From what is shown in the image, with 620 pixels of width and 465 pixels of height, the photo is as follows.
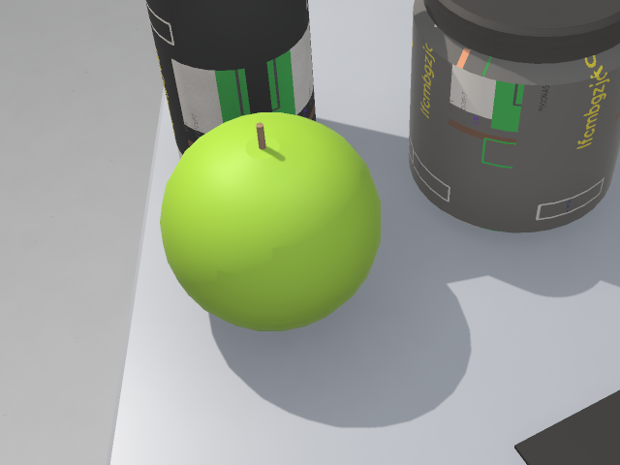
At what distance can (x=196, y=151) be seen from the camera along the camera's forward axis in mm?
340

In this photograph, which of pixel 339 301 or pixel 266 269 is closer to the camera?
pixel 266 269

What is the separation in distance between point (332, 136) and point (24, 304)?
1.130m

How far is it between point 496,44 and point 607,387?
0.129 meters

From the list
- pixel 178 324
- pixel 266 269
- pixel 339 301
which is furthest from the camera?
pixel 178 324

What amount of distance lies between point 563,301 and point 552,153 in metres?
0.059

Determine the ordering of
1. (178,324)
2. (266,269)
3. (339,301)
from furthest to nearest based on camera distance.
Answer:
(178,324), (339,301), (266,269)

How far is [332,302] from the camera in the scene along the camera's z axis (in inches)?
13.40

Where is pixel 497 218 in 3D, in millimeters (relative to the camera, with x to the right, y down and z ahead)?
(75, -6, 386)

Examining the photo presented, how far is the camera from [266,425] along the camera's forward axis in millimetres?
344

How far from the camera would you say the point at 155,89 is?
1.692 metres

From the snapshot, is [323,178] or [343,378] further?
[343,378]

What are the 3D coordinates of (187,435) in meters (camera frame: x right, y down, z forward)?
(-0.044, 0.072, 0.343)

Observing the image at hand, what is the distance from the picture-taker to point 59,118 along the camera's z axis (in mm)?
1654

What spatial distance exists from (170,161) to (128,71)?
1.345m

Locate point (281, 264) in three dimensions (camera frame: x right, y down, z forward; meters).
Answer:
(-0.010, 0.011, 0.321)

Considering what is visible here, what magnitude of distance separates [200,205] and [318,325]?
0.076 m

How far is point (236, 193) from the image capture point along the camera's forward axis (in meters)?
0.322

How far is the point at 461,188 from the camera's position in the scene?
1.256 feet

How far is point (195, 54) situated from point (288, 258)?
0.305 feet

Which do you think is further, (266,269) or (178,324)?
(178,324)

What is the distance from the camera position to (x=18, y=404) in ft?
4.177

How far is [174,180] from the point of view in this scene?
341mm
